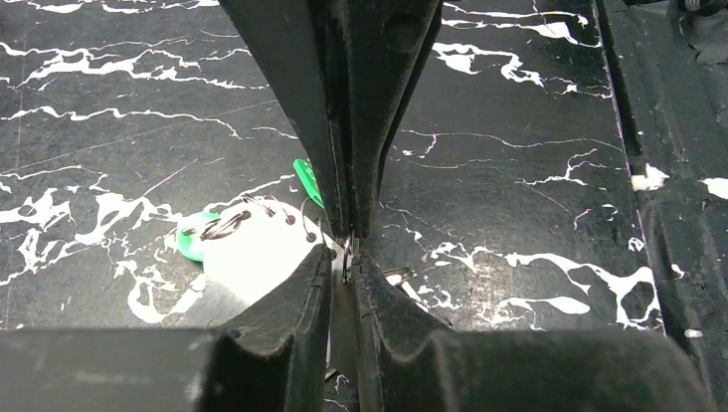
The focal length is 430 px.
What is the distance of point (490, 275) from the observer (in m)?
0.180

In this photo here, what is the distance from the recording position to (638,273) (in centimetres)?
17.9

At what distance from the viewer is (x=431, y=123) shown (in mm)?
219

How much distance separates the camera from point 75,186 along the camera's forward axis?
0.205 meters

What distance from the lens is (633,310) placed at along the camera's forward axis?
0.172m

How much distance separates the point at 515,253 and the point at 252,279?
4.39 inches

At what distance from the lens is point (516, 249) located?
185 mm

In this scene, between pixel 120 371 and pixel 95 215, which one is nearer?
pixel 120 371

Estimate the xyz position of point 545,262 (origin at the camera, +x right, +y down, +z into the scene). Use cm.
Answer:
(7.6, 2.3, 18.2)

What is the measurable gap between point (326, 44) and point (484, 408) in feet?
0.259

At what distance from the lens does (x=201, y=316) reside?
0.568ft

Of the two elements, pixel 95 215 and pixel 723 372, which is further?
pixel 95 215

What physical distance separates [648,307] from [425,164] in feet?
0.354

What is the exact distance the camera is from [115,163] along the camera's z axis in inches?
8.32

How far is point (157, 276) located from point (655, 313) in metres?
0.204

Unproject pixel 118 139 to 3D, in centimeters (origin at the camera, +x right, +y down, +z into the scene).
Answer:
(-12.9, -3.5, 21.9)

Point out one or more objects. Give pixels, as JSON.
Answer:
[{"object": "green key", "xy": [307, 180]}]
